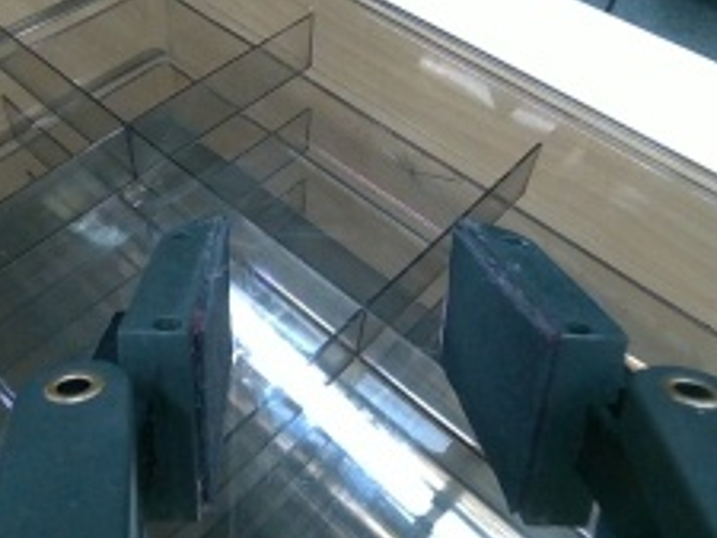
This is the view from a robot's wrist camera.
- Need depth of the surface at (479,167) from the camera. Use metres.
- 0.188 m
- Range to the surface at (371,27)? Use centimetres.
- 17.8 cm
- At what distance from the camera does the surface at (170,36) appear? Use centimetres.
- 23.9 cm
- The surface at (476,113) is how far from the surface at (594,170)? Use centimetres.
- 3.2 cm
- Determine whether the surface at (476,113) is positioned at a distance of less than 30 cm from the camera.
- Yes
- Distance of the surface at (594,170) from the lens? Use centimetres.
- 16.2 cm
